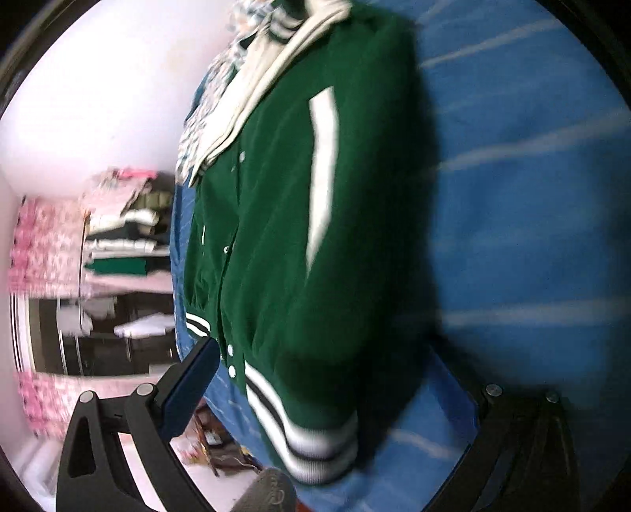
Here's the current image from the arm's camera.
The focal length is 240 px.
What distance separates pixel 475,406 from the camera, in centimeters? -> 5.7
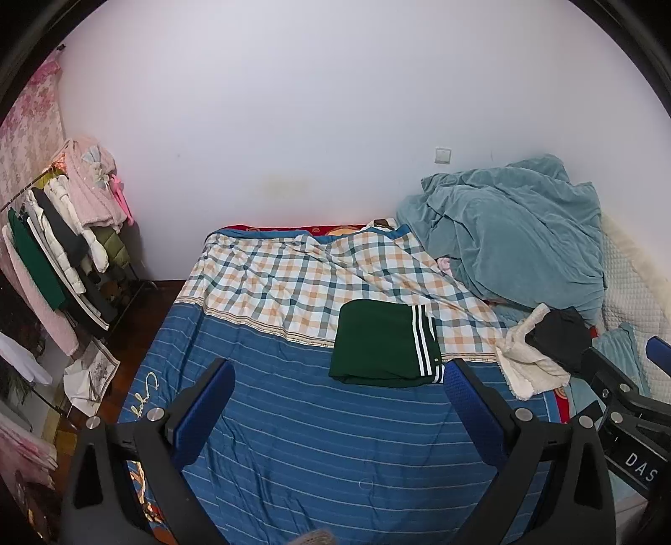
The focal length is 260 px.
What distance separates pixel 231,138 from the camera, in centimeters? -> 102.0
